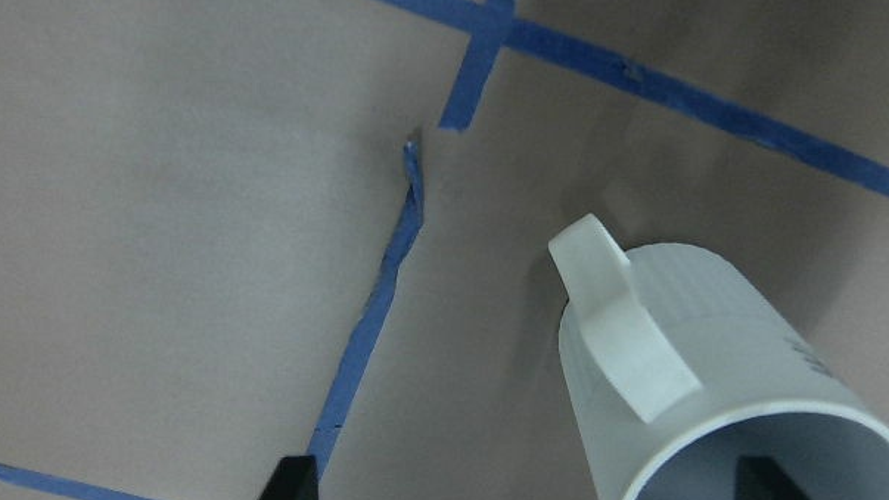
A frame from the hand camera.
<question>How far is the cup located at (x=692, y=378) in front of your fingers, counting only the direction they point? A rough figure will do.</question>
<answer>roughly 2 cm</answer>
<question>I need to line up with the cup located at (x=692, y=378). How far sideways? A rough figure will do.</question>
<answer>right: 4 cm</answer>
